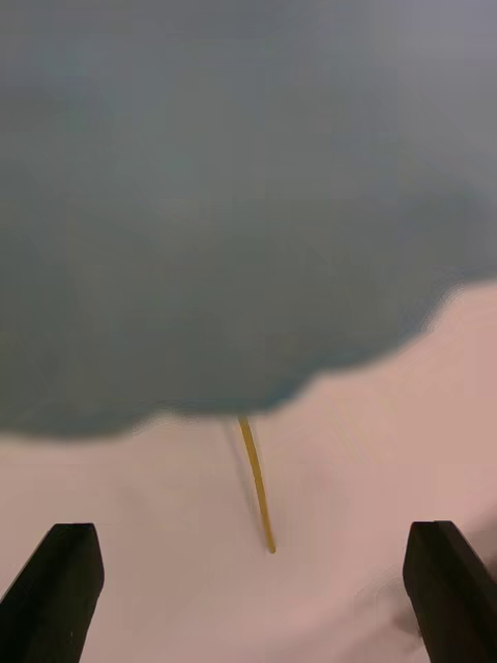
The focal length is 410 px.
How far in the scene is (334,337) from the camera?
145mm

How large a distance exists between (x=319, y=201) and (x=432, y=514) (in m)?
0.167

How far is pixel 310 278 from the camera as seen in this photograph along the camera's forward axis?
0.134 meters

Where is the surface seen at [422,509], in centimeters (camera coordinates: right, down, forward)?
(8.8, 8.6, 19.7)

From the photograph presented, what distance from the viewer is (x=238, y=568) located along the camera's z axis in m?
0.198

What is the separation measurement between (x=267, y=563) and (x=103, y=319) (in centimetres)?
14.8

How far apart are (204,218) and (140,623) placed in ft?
0.681

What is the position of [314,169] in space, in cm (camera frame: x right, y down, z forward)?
(2.1, -4.8, 11.8)

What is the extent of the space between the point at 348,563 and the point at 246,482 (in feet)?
0.280

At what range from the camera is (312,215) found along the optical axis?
0.409ft

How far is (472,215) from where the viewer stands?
0.132 meters

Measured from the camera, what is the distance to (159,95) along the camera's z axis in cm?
10.5

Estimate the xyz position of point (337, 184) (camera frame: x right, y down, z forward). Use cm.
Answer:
(2.8, -4.4, 12.1)

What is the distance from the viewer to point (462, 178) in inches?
4.95

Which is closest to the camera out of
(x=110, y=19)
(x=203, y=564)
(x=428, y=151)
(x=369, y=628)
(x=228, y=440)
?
(x=110, y=19)

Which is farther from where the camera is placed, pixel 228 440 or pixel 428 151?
pixel 228 440

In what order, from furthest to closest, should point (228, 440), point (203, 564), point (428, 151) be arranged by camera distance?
point (203, 564), point (228, 440), point (428, 151)

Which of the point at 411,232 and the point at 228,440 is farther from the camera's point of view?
the point at 228,440

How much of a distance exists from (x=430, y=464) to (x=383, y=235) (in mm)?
112

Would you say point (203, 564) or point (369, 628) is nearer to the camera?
point (203, 564)

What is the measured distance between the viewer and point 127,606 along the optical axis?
20.0 centimetres

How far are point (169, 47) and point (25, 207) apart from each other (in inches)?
2.24

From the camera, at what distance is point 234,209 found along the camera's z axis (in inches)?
4.74
